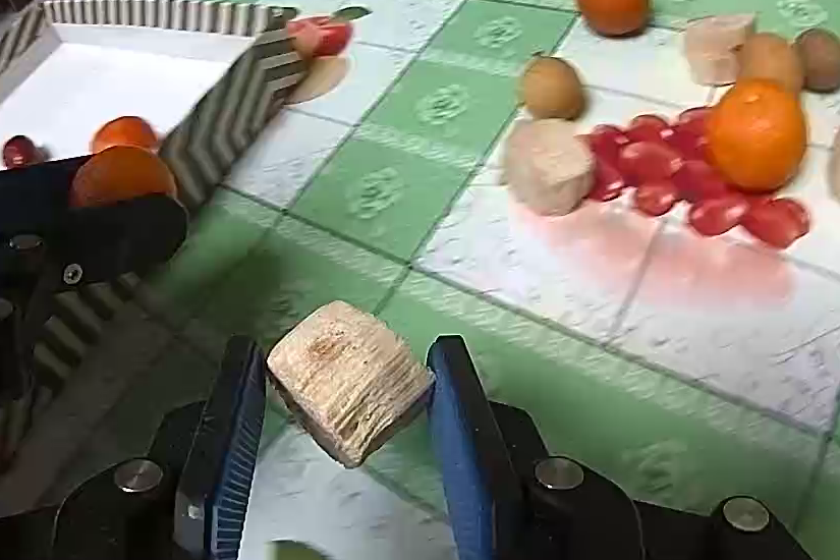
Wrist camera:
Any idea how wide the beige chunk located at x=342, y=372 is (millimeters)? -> 27mm
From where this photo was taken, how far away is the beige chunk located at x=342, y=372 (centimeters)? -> 11.2cm
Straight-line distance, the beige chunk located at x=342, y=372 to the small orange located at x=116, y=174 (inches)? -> 3.6in
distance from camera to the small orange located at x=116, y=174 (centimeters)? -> 16.7cm
